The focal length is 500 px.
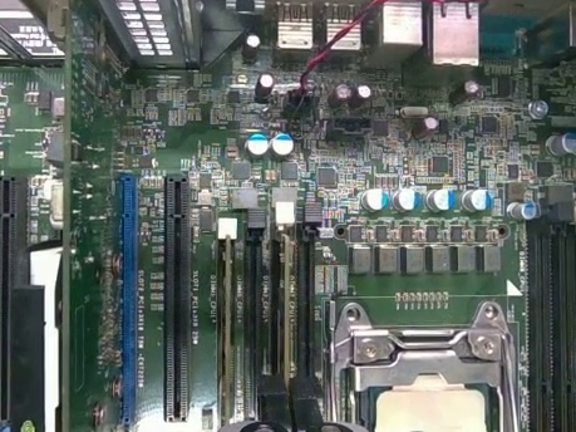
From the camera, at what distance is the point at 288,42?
0.591 ft

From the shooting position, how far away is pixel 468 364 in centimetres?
19.7

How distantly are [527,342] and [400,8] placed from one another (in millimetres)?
140

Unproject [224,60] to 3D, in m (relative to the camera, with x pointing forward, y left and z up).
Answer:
(0.192, 0.025, 0.061)

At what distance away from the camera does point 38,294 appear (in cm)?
11.6

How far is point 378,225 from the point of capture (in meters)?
0.20

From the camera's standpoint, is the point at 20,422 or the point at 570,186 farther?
the point at 570,186

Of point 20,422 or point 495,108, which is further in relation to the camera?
point 495,108

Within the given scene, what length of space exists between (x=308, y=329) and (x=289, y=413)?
2.45 inches

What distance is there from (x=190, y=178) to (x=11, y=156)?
0.07m

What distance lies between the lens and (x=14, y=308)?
0.379 ft

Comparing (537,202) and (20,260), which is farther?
(537,202)

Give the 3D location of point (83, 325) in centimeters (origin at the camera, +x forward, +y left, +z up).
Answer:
(12.7, 5.4, -2.9)

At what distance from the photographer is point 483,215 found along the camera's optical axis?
0.20 metres

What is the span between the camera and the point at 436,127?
0.629ft

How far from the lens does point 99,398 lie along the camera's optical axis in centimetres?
14.4

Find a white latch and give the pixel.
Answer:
[285, 210]

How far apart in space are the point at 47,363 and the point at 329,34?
141 mm

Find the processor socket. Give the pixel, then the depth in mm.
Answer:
[419,399], 193 mm
